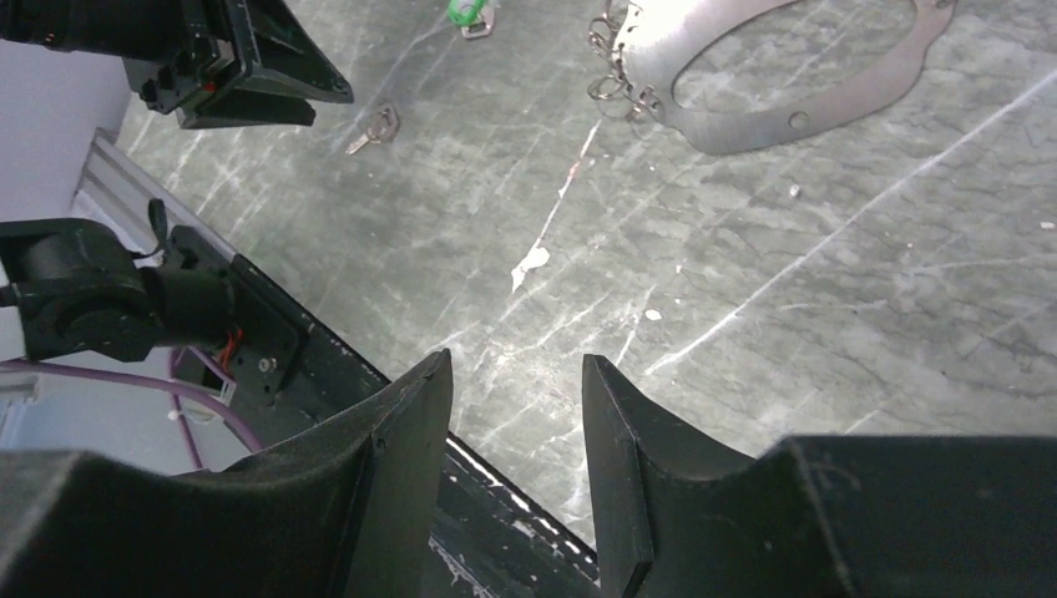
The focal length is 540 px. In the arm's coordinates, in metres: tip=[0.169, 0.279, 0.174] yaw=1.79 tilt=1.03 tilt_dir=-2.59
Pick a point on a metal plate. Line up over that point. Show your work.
Metal plate: at (669, 30)
Going straight down, the gripper lands at: (673, 351)
Offset right in the image ≈ 0.003 m
Offset up in the image ≈ 0.179 m
Image right, in the arm's axes = (cos(yaw), sin(yaw)) = (cos(1.79), sin(1.79)) = (-0.217, 0.976)
Image up, in the arm's axes = (-sin(yaw), cos(yaw)) = (-0.976, -0.217)
Move = offset right · image right + offset up · image up = 0.003 · (-0.217, 0.976) + 0.179 · (-0.976, -0.217) = (-0.175, -0.036) m
Target = tip + move = (0.169, 0.279) + (-0.175, -0.036) = (-0.006, 0.243) m
Distance to move = √((-0.175)² + (-0.036)²) = 0.179 m
Lined up to begin with (within 0.02 m)? 0.179 ≥ 0.02, so no
